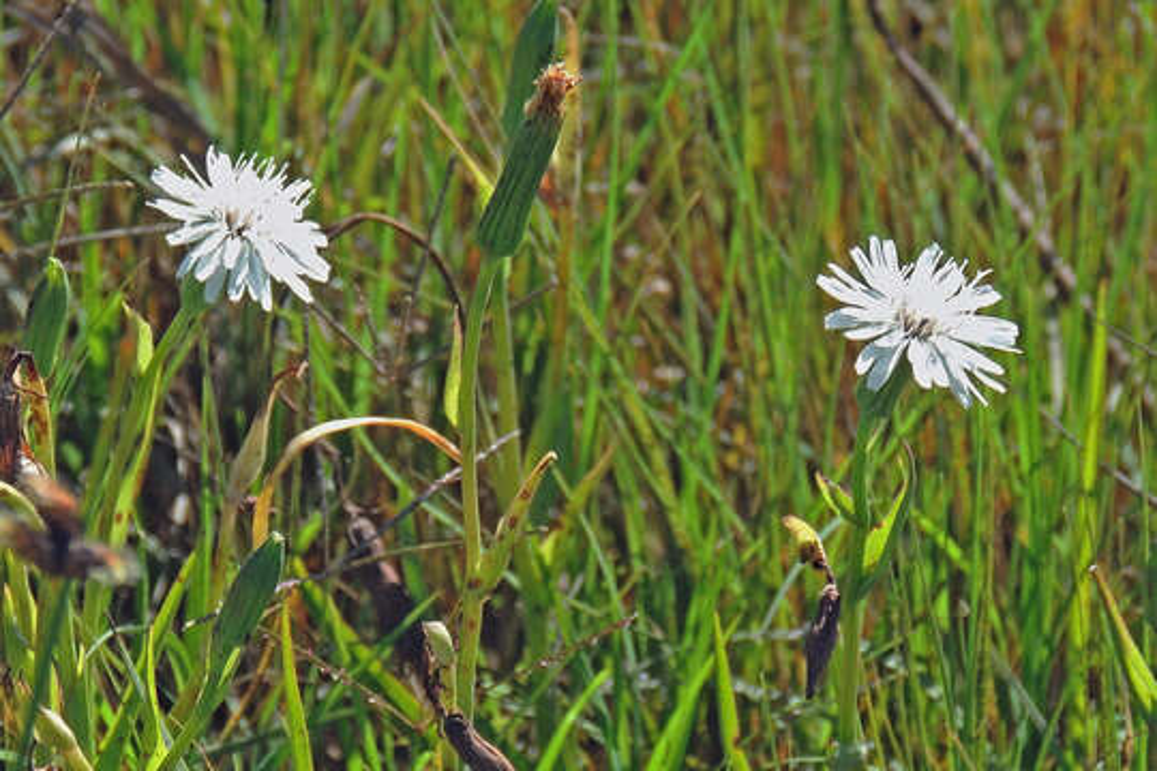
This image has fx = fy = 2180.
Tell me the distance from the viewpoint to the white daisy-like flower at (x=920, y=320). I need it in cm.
That's 35cm.

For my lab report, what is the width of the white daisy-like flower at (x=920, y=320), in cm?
The white daisy-like flower at (x=920, y=320): about 3cm.

